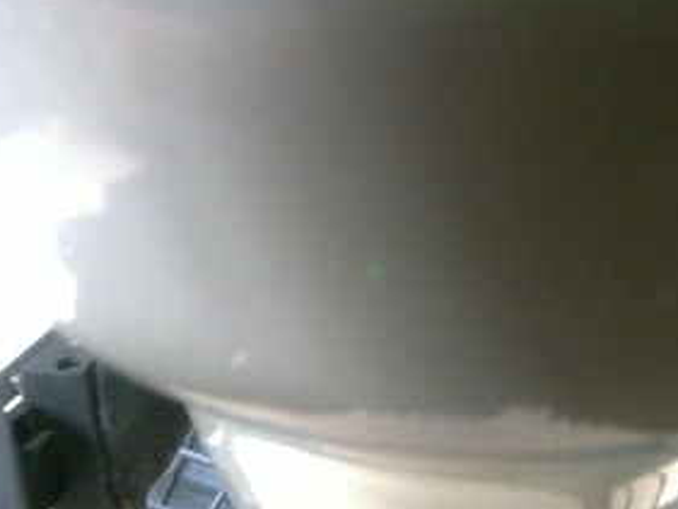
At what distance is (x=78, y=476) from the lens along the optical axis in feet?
0.246

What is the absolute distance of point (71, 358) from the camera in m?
0.074

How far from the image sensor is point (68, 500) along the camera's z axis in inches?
3.02

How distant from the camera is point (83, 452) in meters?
0.073

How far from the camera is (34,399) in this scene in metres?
0.073

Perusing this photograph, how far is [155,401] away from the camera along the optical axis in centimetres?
8.1
